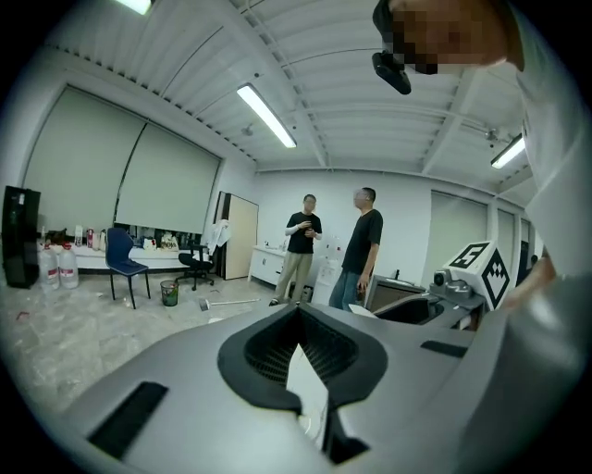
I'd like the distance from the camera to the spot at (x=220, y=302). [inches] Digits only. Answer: 71.4
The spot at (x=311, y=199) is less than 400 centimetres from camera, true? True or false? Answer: True.
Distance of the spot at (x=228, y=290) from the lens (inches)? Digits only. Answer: 89.0
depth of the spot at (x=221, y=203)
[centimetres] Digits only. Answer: 292.0
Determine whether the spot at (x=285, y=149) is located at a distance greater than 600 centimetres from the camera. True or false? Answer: False.
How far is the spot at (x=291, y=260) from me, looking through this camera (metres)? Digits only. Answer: 2.099
